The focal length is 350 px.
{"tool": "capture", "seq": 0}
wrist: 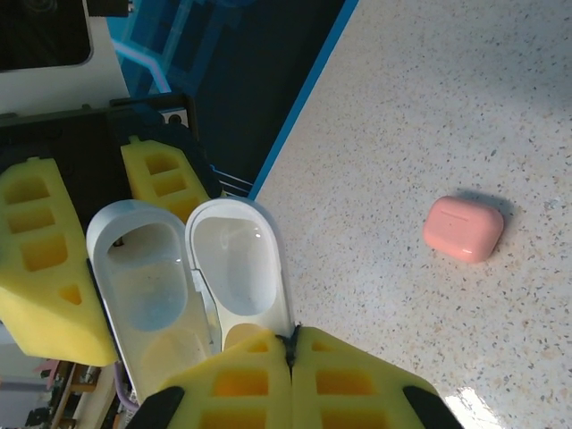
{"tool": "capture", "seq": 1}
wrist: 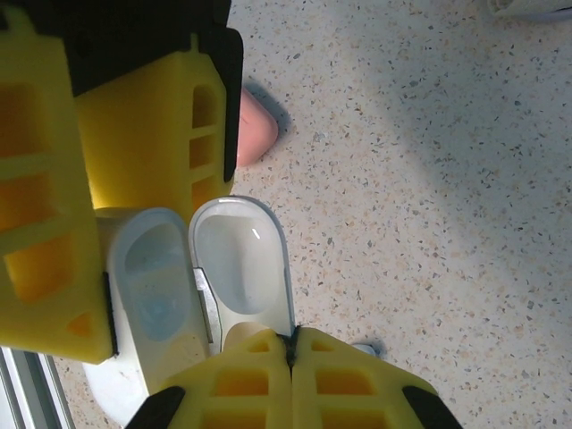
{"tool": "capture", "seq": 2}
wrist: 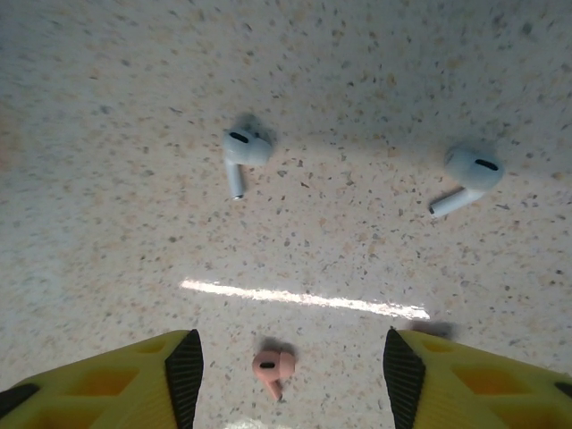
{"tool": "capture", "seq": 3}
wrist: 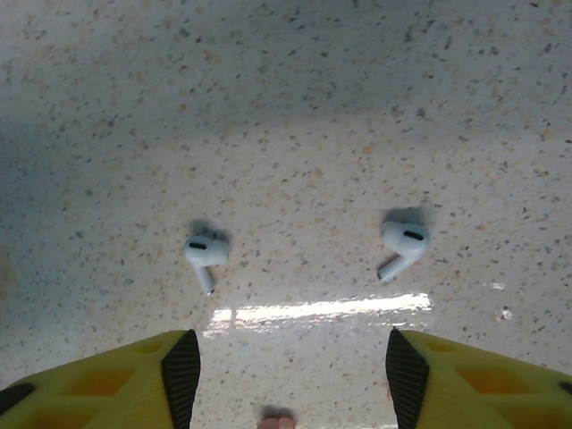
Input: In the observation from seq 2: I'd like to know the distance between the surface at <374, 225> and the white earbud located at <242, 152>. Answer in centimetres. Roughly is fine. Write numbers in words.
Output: seven centimetres
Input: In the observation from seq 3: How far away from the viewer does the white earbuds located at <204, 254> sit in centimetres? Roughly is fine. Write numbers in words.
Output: seventeen centimetres
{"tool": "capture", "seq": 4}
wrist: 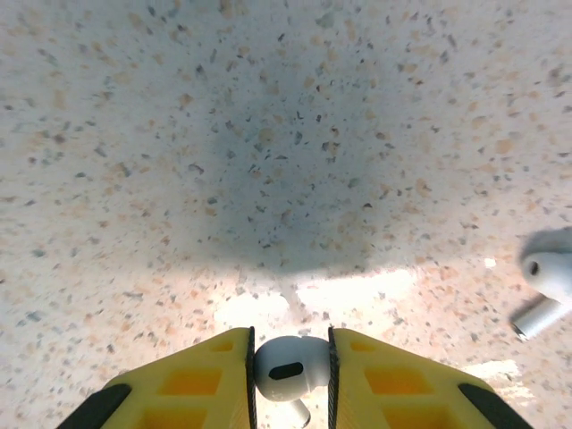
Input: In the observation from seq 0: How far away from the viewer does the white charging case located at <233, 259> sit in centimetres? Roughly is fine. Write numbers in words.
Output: nine centimetres
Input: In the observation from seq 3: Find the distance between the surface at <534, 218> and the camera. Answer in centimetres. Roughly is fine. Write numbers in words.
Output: fifteen centimetres
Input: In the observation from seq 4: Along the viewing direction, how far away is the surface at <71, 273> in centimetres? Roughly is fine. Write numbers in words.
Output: twelve centimetres
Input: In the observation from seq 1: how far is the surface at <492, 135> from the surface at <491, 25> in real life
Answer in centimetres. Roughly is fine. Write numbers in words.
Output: seven centimetres
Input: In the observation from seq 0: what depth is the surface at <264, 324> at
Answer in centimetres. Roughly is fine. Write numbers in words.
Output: eight centimetres
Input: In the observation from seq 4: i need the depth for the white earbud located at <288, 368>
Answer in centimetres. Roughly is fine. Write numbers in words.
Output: eight centimetres
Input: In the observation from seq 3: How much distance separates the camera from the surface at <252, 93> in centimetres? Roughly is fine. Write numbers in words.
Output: sixteen centimetres
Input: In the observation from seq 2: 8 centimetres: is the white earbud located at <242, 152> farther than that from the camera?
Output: yes
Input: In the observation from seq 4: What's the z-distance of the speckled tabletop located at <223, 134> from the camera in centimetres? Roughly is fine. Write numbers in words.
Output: ten centimetres
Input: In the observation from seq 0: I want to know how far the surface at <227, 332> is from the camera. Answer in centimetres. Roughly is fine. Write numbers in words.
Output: nine centimetres
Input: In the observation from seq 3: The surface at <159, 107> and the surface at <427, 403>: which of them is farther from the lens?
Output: the surface at <159, 107>
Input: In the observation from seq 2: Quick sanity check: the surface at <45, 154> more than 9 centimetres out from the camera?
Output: yes
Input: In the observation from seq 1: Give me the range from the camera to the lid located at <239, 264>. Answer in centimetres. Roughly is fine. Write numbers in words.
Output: eight centimetres
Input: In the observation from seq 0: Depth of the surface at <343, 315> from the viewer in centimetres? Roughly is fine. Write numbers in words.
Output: thirty-seven centimetres
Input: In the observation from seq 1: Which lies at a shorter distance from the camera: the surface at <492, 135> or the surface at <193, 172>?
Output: the surface at <193, 172>
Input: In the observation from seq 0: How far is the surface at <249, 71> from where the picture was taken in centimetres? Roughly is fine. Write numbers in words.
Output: sixty-four centimetres
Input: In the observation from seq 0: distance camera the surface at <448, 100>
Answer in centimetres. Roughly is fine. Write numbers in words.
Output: thirty-three centimetres
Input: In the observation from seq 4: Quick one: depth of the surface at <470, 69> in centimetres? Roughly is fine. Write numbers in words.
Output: nine centimetres
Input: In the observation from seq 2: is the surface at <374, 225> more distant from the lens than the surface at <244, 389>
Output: no
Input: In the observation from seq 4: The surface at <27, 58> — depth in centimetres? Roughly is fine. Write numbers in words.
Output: ten centimetres
